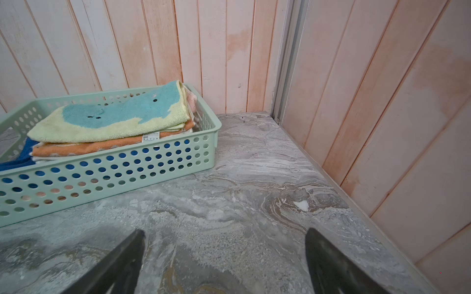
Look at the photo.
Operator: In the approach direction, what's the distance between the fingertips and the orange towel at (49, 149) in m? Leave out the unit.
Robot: 0.167
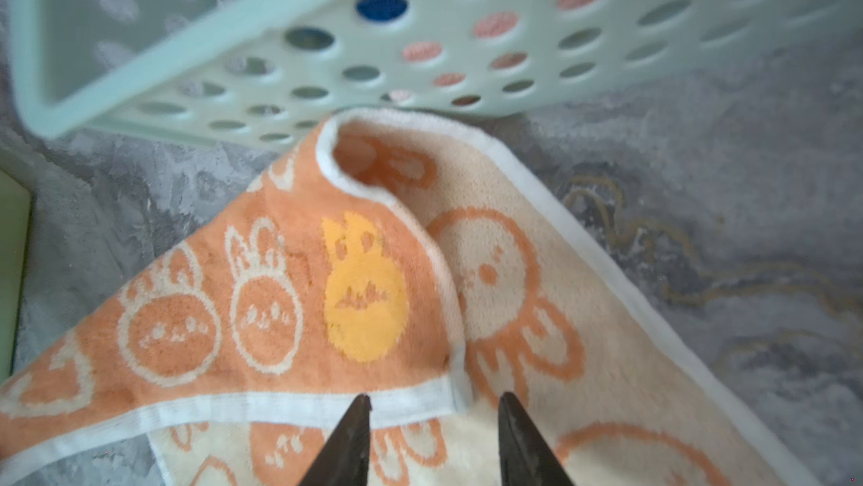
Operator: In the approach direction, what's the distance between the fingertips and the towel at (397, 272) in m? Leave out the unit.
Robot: 0.037
